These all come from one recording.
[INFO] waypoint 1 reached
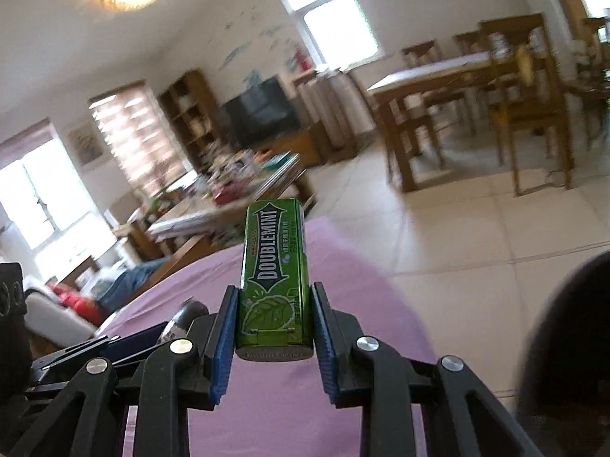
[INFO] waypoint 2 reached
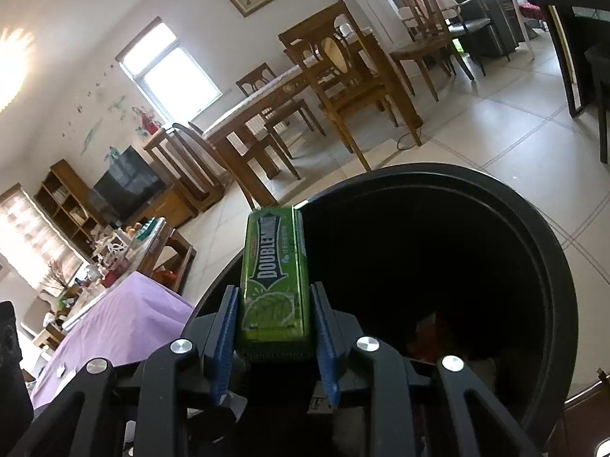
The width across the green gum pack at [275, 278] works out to 3.0 centimetres.
